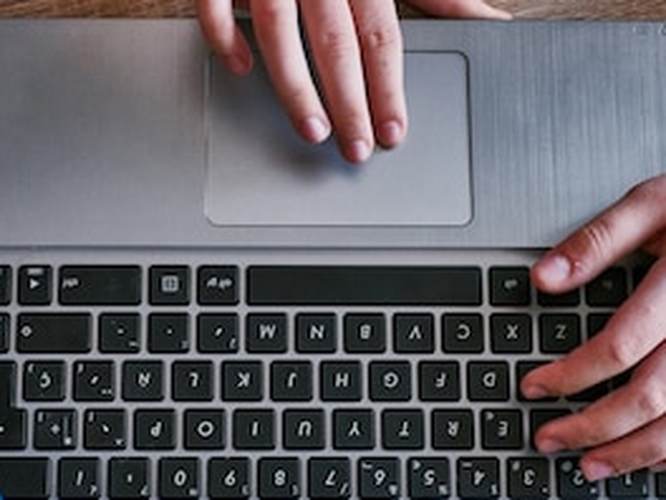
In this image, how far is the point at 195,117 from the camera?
617 millimetres

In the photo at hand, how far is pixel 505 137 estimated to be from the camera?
2.03ft

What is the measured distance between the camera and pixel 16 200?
0.60 meters

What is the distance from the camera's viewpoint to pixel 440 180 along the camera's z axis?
612mm

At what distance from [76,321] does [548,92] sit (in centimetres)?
22

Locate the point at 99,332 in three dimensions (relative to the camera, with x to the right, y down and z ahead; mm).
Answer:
(-96, 34, 587)

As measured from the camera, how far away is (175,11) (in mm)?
663

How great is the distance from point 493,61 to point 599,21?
0.05 meters

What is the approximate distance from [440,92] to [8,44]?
0.61 ft

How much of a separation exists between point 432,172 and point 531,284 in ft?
0.21

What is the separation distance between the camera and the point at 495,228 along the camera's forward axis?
0.61 m

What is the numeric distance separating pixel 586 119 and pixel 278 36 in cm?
14

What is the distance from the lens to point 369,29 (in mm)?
617

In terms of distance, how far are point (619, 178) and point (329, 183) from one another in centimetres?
12

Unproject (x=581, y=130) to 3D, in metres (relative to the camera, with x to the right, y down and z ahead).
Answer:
(0.11, -0.05, 0.62)

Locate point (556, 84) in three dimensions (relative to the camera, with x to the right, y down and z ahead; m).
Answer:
(0.10, -0.07, 0.63)

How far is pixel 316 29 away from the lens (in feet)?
2.02

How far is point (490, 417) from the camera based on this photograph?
586 mm
